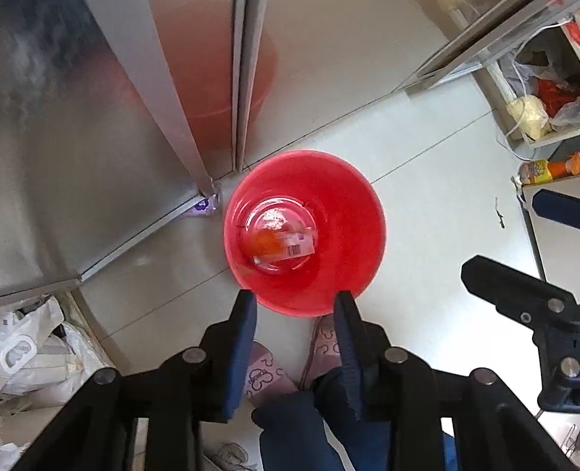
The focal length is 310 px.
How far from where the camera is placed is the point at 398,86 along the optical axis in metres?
0.566

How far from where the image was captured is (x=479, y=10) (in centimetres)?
25.2

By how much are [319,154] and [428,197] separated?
1.368 feet

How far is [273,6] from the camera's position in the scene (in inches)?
5.00

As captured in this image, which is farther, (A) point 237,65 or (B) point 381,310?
(B) point 381,310

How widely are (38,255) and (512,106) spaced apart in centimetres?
107.8

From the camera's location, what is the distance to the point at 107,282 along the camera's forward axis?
0.521 m

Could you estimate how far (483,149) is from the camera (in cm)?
71.0

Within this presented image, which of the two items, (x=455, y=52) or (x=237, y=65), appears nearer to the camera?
(x=237, y=65)

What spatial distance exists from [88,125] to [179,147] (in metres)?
0.097

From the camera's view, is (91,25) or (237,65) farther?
(237,65)

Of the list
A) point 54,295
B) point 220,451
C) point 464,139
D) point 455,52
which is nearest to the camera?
point 54,295

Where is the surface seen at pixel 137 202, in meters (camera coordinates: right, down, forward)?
(-0.180, -0.037, 0.322)

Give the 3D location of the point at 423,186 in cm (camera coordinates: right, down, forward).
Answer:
(31.7, -11.5, 66.1)

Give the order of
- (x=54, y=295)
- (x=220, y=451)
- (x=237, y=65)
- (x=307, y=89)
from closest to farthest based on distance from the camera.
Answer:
(x=237, y=65) → (x=307, y=89) → (x=54, y=295) → (x=220, y=451)

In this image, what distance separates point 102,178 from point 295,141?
45.2cm

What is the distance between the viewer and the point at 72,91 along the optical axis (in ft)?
0.308

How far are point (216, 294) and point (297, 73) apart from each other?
44.3 centimetres

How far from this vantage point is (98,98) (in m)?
0.111

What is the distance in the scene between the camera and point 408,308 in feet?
2.126

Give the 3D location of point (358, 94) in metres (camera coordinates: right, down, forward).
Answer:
(0.119, -0.243, 0.472)

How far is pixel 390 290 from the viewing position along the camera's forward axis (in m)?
0.639

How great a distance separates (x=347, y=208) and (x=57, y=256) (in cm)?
41.3
